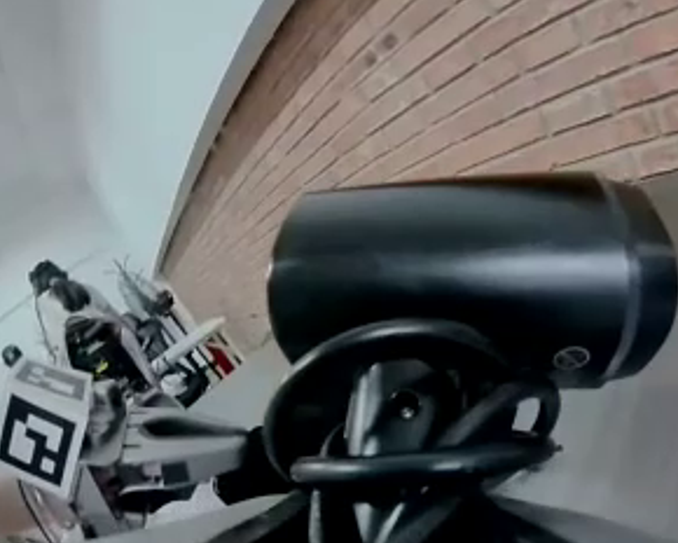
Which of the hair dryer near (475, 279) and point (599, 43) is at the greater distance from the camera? Point (599, 43)
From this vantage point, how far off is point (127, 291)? 301.9 centimetres
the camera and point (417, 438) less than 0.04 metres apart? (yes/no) No
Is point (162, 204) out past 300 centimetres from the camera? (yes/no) No
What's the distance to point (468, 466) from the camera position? 7.7 centimetres
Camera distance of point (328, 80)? 88.8 centimetres
